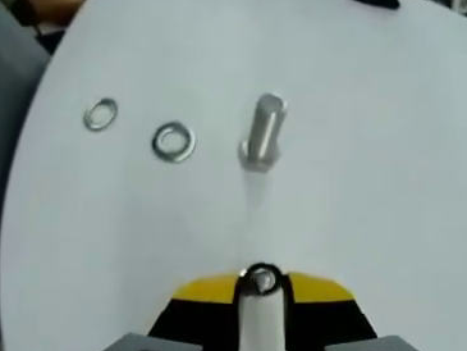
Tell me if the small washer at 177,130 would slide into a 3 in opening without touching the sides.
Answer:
yes
